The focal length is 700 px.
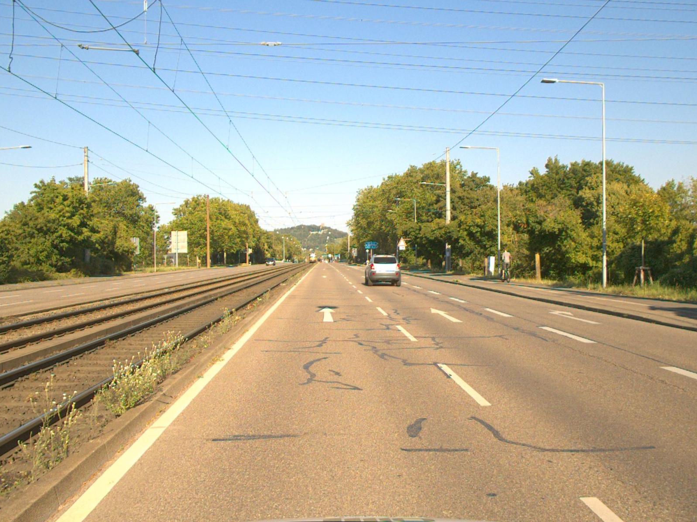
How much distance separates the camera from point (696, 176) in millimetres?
77160

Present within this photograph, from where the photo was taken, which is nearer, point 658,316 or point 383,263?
point 658,316

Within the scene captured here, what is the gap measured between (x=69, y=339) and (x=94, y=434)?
7660 mm

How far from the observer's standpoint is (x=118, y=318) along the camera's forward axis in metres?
19.2

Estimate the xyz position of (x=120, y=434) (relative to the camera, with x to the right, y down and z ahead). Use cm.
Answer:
(-183, 133, 562)

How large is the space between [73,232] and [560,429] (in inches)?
2240

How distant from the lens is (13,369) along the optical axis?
10.5 meters

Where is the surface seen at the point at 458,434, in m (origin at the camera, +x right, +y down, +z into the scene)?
(0.96, 1.44, 6.14)

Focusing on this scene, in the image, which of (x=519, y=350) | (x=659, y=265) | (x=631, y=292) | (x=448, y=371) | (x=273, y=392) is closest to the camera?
(x=273, y=392)

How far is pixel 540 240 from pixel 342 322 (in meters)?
26.0

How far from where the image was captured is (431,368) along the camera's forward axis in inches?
384

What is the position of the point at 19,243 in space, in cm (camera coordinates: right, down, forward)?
(-2586, -130, 5505)

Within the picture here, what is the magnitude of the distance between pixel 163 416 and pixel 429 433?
2517 millimetres

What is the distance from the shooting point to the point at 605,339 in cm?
1327

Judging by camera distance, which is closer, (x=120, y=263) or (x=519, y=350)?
(x=519, y=350)

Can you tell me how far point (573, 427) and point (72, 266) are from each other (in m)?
59.1

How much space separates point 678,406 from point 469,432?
2706 mm

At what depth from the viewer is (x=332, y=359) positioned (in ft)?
34.3

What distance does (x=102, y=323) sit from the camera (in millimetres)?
17706

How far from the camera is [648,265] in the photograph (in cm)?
3390

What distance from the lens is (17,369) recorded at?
940 centimetres

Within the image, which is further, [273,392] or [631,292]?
[631,292]

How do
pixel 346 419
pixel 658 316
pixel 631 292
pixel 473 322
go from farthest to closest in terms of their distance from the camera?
pixel 631 292 → pixel 658 316 → pixel 473 322 → pixel 346 419
